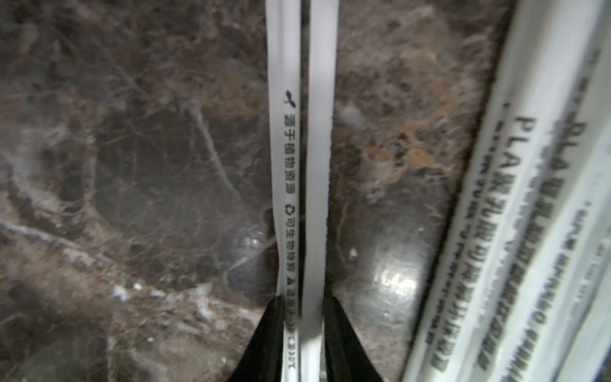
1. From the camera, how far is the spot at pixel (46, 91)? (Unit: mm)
87 mm
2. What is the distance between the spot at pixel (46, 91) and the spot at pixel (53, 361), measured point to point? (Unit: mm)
140 mm
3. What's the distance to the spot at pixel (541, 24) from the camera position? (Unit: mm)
61 mm
